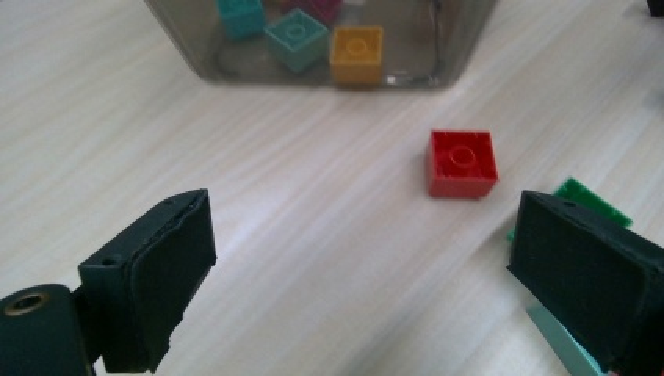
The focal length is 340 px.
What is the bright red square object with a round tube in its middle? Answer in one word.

Brick

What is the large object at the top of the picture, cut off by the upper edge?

A see-through plastic container

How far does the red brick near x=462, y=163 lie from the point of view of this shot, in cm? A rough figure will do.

19 centimetres

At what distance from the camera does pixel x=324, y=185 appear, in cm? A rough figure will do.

20 centimetres

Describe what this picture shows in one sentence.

Two dark gripper fingers reach over a pale wood-grain surface with red, green and pale teal toy bricks on it, and a see-through container holding more colourful bricks sits at the top.

